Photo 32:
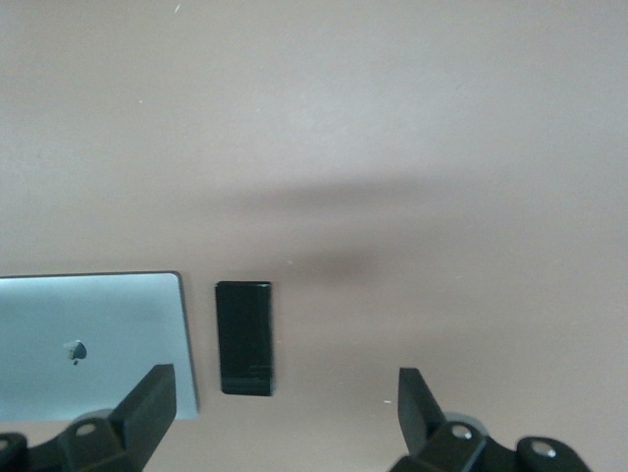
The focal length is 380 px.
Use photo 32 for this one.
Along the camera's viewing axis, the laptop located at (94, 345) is 509mm out.
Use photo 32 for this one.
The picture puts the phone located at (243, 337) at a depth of 496mm.
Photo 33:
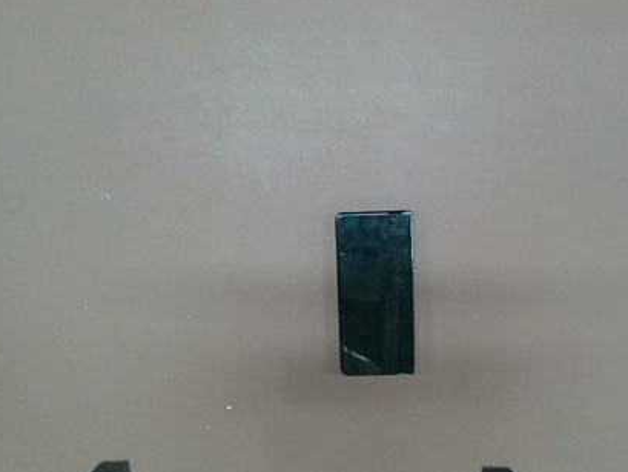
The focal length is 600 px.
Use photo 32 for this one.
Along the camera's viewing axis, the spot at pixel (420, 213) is 456mm out.
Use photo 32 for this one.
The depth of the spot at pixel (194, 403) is 523mm.
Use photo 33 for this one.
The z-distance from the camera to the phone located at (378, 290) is 557mm.
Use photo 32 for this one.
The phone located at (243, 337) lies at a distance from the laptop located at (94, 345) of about 206mm.
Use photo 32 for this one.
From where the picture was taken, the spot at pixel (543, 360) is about 487mm away.
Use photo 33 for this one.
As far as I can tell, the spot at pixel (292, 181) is 562mm from the camera.
